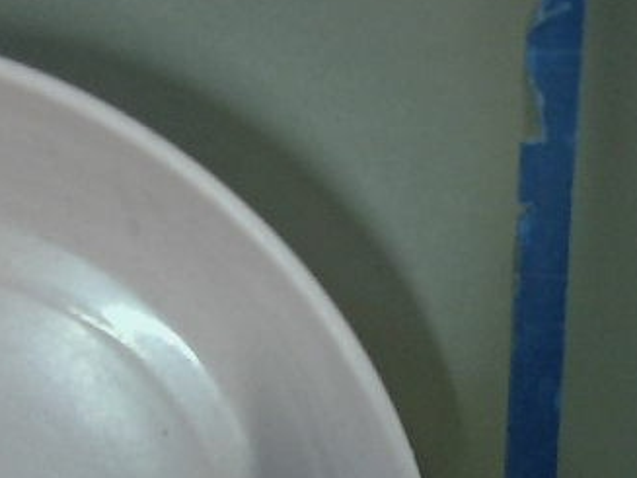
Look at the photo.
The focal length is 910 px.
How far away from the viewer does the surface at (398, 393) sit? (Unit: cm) 18.1cm.
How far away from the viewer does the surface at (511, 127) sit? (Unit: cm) 17.1cm.
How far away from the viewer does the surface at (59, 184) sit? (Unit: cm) 16.6cm.
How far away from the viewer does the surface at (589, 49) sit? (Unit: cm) 16.7cm.
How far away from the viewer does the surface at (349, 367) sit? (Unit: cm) 16.3cm.
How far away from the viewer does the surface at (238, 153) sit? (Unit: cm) 17.6cm.
